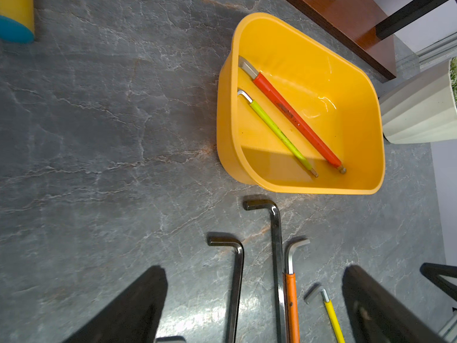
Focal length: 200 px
Query: Tell me the along-axis distance from the gripper's tips to the red-sleeved hex key seen at <297, 120>. A rough figure will do.
Result: 8 inches
Query: left or right for the red-sleeved hex key seen at <297, 120>
Result: Right
